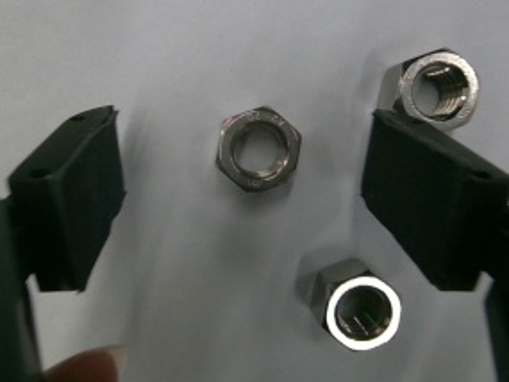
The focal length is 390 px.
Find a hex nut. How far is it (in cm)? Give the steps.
Position in the image: (440, 66)
Endpoints: (390, 70), (475, 101)
Apparent size = √((475 - 390)² + (101 - 70)²) = 90 px
Physical size ≈ 2.3 cm
Depth = focal length × physical size / apparent size = 390 × 2.3 / 90 = 10.0 cm
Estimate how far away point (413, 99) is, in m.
0.111
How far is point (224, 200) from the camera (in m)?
0.112
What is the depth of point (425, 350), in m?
0.117
